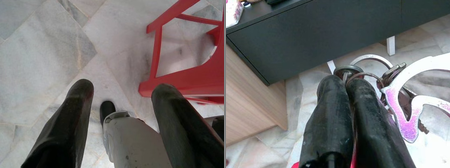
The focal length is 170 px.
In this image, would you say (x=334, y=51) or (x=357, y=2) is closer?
(x=357, y=2)

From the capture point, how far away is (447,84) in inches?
33.89

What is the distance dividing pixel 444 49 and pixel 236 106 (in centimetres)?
117.9

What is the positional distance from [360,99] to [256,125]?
0.91m

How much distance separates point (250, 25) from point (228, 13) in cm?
8.3

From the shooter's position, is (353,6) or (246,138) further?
(246,138)

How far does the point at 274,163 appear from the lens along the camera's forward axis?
847 mm

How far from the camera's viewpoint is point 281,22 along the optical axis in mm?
693

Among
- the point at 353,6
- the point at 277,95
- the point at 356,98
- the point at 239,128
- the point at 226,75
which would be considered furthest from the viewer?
the point at 277,95

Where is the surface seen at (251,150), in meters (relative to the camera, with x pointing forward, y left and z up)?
(0.927, 0.483, -0.373)

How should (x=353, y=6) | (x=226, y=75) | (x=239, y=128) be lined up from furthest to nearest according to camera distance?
1. (x=239, y=128)
2. (x=353, y=6)
3. (x=226, y=75)

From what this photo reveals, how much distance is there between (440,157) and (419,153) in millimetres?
78

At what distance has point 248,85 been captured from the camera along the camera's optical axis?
0.74 meters

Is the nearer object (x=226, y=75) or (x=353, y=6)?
(x=226, y=75)

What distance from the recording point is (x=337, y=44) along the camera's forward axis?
84.6cm

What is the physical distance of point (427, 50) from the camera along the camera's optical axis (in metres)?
1.04

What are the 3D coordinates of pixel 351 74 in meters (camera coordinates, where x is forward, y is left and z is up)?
(0.097, -0.008, 0.006)

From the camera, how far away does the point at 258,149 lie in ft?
3.02

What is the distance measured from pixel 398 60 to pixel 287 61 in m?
0.69

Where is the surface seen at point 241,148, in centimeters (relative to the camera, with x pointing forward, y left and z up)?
(95.3, 55.6, -37.2)

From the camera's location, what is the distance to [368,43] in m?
0.89

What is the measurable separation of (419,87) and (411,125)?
90.8cm

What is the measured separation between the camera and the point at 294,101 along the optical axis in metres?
1.08
